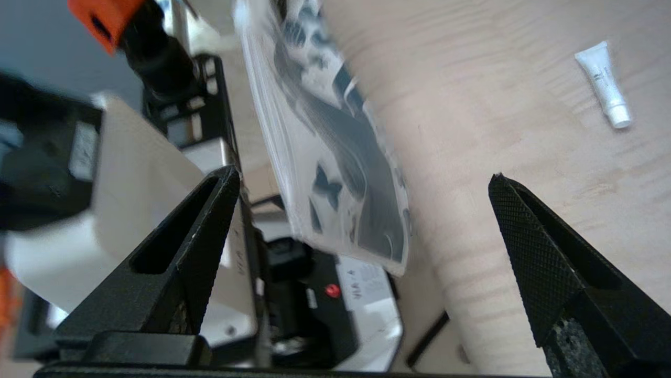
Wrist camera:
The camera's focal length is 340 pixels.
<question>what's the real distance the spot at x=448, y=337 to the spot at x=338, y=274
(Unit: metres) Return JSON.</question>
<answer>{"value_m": 0.378}</answer>
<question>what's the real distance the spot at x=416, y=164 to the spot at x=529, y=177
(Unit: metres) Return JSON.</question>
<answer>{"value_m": 0.075}</answer>
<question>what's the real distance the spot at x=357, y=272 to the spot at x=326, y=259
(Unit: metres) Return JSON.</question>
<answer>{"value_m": 0.086}</answer>
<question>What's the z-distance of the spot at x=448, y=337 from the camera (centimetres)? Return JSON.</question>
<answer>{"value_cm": 89.8}</answer>
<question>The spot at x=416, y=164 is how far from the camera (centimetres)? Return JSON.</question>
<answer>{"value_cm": 23.6}</answer>
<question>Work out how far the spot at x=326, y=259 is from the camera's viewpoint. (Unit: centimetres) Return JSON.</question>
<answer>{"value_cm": 80.4}</answer>
